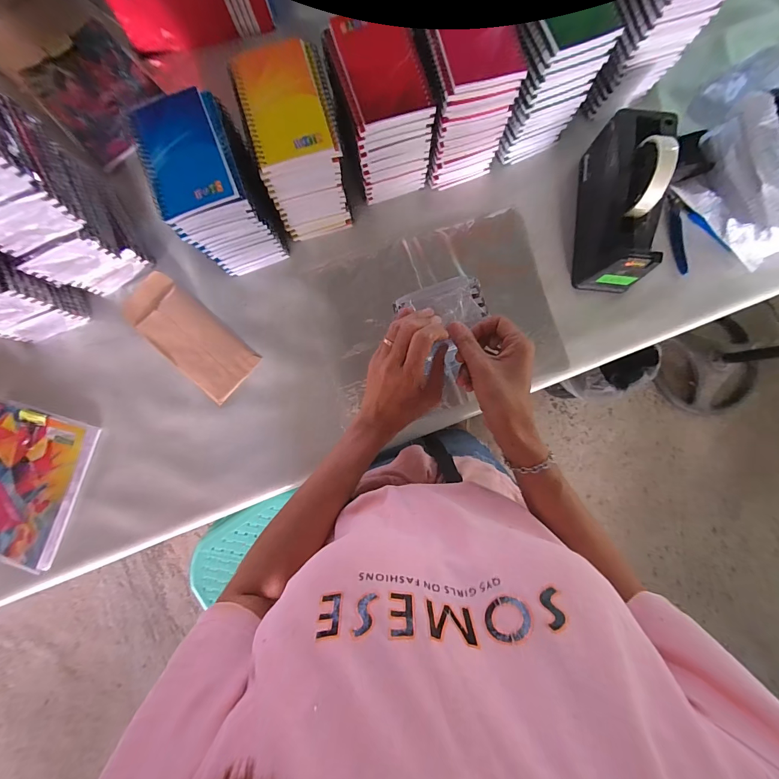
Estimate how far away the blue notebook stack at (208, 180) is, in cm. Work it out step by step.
Endpoints: (162, 96), (247, 274)
Physical span ≈ 25.0 cm
Span in the image = √((247 - 162)² + (274 - 96)²) = 197 px
Focal length ≈ 350 px
Distance from the camera = focal length × physical span / span in the image = 350 × 25.0 / 197 = 44.4 cm
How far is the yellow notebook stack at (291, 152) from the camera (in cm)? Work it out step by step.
Endpoints: (268, 43), (320, 236)
Physical span ≈ 25.4 cm
Span in the image = √((320 - 268)² + (236 - 43)²) = 200 px
Distance from the camera = focal length × physical span / span in the image = 350 × 25.4 / 200 = 44.5 cm
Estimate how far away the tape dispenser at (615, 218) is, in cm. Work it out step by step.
Endpoints: (633, 109), (616, 292)
Physical span ≈ 24.2 cm
Span in the image = √((633 - 616)² + (292 - 109)²) = 184 px
Distance from the camera = focal length × physical span / span in the image = 350 × 24.2 / 184 = 46.0 cm
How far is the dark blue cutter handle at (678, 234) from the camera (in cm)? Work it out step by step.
Endpoints: (672, 194), (681, 275)
Physical span ≈ 11.9 cm
Span in the image = √((681 - 672)² + (275 - 194)²) = 81 px
Distance from the camera = focal length × physical span / span in the image = 350 × 11.9 / 81 = 51.4 cm
